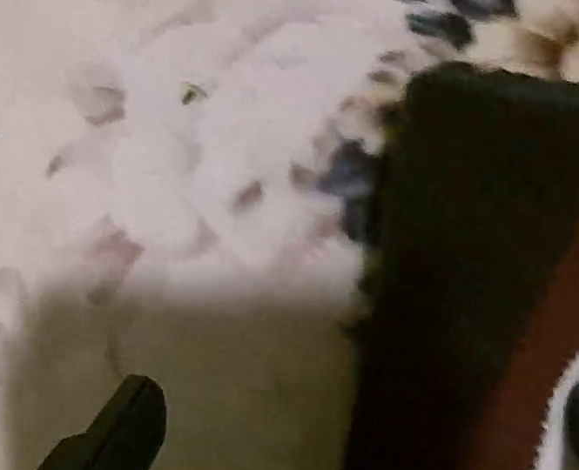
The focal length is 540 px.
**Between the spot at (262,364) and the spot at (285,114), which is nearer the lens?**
the spot at (262,364)

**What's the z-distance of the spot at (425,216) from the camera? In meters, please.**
0.134 m

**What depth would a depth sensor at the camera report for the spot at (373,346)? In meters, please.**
0.131 m

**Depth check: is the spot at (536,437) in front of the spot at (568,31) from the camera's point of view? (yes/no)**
yes

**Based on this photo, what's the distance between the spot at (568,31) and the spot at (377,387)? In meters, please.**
0.134 m

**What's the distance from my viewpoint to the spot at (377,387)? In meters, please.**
0.126 m

